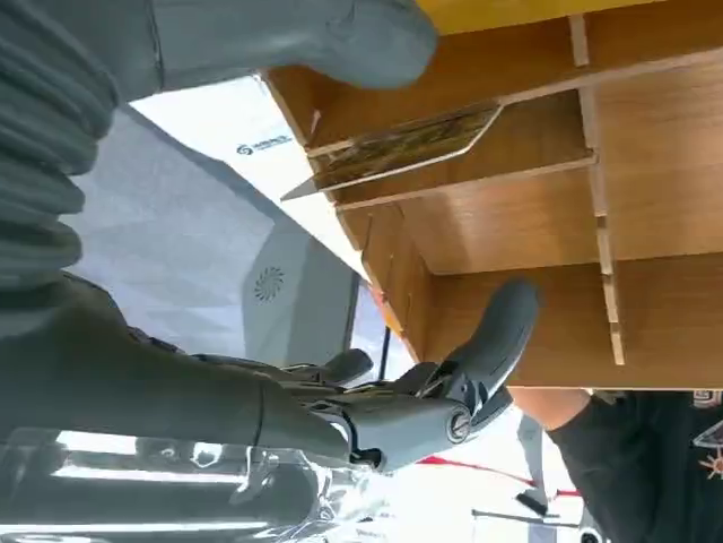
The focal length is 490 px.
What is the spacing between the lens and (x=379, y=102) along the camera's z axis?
0.17 meters

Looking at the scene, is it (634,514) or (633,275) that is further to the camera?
(634,514)

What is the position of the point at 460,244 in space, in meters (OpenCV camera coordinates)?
(0.053, -0.014, 0.259)

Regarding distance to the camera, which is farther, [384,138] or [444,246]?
[444,246]

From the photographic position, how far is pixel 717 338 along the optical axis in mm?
196

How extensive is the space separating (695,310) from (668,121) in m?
0.09

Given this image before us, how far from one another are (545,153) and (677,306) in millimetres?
112

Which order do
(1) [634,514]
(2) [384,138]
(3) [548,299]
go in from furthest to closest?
(1) [634,514], (3) [548,299], (2) [384,138]

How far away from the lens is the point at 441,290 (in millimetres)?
278

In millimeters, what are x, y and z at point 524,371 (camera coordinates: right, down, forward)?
(80, 49, 232)

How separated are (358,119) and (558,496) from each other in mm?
3877

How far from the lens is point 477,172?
0.558 ft

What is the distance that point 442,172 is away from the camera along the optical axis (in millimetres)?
178

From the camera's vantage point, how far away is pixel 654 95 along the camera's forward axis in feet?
0.56

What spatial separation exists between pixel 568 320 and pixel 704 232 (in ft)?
0.24

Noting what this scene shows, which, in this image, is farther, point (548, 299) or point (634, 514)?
point (634, 514)

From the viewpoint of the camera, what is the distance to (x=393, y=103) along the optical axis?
169 millimetres

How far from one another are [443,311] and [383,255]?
5.9cm

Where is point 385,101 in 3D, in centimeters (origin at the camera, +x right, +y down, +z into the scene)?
(0.9, -5.9, 17.1)

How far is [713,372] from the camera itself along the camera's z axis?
0.19m

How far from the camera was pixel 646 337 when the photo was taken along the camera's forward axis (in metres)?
0.21

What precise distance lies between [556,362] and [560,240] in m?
0.06

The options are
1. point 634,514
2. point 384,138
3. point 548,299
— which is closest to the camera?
point 384,138
